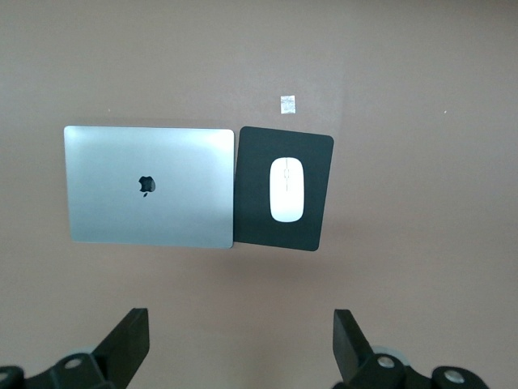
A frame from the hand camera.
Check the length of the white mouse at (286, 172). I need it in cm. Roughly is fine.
~11cm

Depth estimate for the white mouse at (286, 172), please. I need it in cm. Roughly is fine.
~55cm

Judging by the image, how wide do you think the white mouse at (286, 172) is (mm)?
~60mm

